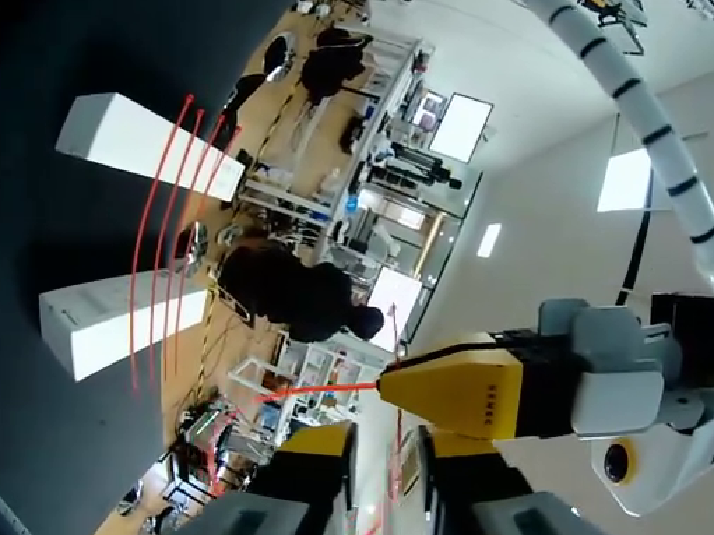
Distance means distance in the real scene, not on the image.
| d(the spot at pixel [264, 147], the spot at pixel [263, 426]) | 4.81 m |
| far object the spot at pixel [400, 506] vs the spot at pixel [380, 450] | the spot at pixel [380, 450] |
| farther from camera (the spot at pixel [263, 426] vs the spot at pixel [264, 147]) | the spot at pixel [263, 426] |
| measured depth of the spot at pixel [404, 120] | 2.19 m |
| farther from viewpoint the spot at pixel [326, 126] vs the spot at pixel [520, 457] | the spot at pixel [326, 126] |
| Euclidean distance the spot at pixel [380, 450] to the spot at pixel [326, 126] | 5.40 m |
